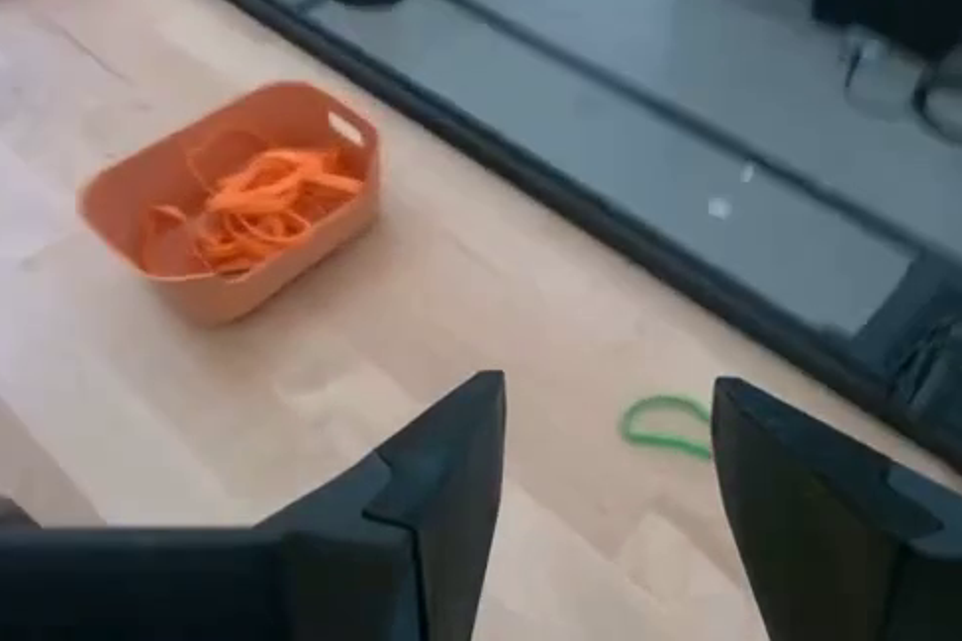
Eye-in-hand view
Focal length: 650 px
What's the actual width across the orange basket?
Approx. 15.8 centimeters.
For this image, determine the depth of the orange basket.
Approx. 41.5 centimeters.
